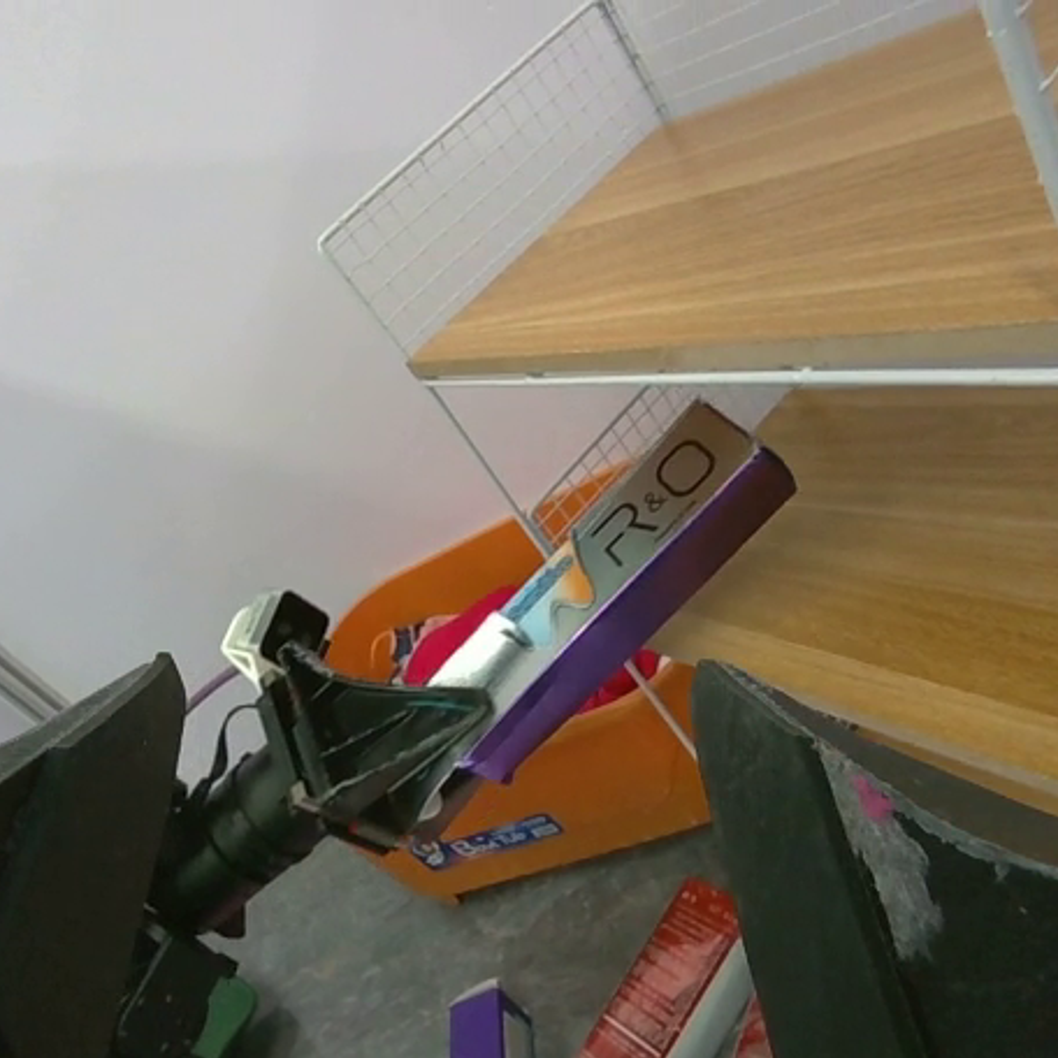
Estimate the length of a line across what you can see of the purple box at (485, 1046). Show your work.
Physical size ≈ 5.4 cm
Edge pixels: (451, 1046), (532, 1046)
Apparent size = 532 − 451 = 81 px
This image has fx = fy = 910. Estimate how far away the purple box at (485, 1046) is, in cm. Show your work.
Depth = focal length × physical size / apparent size = 910 × 5.4 / 81 = 60.7 cm
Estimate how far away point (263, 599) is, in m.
0.511
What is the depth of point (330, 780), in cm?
40.9
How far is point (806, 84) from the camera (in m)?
0.366
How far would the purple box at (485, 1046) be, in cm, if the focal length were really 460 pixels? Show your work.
Depth = focal length × physical size / apparent size = 460 × 5.4 / 81 = 30.7 cm
